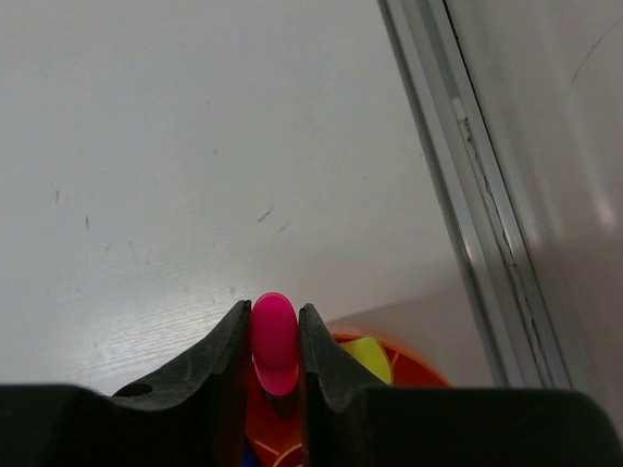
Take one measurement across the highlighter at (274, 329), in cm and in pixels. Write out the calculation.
Real size ≈ 3.6 cm
Edge pixels: (274, 292), (274, 395)
Size in pixels = 395 - 292 = 103 px
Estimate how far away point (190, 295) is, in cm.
32.5
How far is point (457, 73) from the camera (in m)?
0.324
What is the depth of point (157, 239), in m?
0.333
